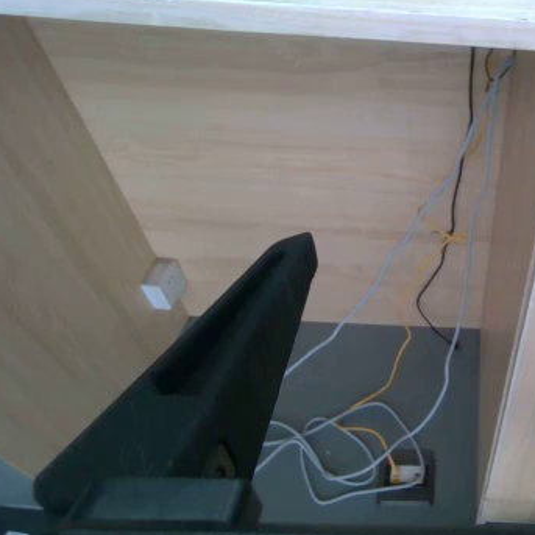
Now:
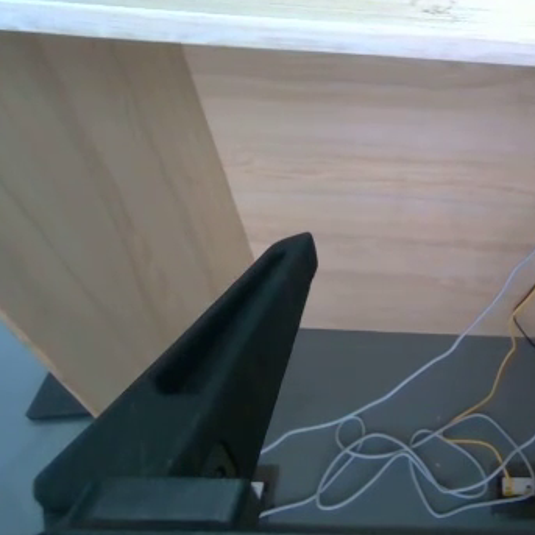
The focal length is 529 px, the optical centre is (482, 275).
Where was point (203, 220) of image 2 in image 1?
[71, 203]
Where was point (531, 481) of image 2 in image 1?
[419, 468]
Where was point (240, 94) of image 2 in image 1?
[102, 76]
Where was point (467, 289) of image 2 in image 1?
[368, 277]
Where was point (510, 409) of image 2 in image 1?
[410, 398]
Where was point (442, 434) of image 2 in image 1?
[337, 422]
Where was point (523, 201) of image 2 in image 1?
[406, 188]
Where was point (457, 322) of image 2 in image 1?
[365, 311]
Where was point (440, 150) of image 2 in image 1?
[313, 135]
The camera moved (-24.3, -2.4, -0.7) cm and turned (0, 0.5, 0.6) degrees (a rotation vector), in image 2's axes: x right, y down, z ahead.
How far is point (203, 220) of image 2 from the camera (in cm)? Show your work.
Same point in image 1: (71, 203)
Lens distortion: small
Corrected for the turn = (71, 203) rotated by (0, -0.5, -0.6) degrees = (63, 207)
Parallax in x = 63 − 203 = -140 px
Pixels from centre = 63 − 482 = -419 px
Depth = (focal length × move right − pixels from centre × move ahead) / parallax = (529 × (-24.3) − (-419) × (-0.7)) / (-140) = (-12854.7 − 293.3) / (-140) = -13148 / (-140) = 93.9 cm
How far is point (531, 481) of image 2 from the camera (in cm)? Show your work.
Same point in image 1: (419, 468)
Lens distortion: small
Corrected for the turn = (419, 468) rotated by (0, -0.5, -0.6) degrees = (416, 469)
Parallax in x = 416 − 531 = -115 px
Pixels from centre = 416 − 482 = -66 px
Depth = (focal length × move right − pixels from centre × move ahead) / parallax = (529 × (-24.3) − (-66) × (-0.7)) / (-115) = (-12854.7 − 46.2) / (-115) = -12900.9 / (-115) = 112.2 cm
